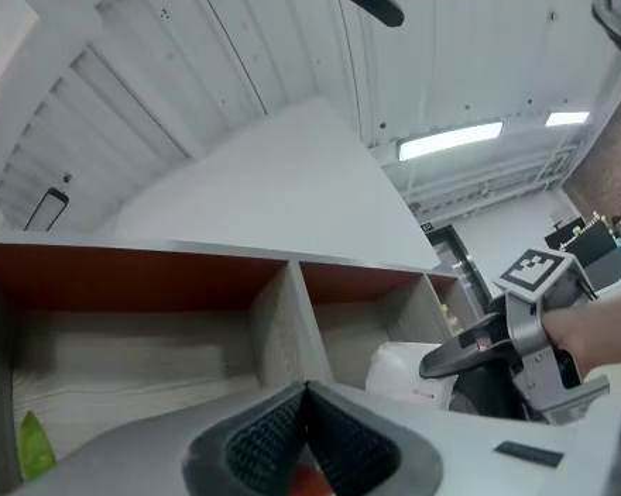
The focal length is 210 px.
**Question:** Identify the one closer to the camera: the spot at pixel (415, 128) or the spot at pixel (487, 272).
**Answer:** The nearer one is the spot at pixel (415, 128).

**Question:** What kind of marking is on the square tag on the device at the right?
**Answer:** A black-and-white blocky pattern

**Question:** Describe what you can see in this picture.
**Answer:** A gripper's dark fingers are in front of a shelf unit with open compartments, while someone's arm and another gripper with a square marker are on the right, under a white ceiling with bright lights.

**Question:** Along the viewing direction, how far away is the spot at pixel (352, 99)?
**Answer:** 1.62m or so.

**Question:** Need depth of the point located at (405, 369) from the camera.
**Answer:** Approximately 0.20m.

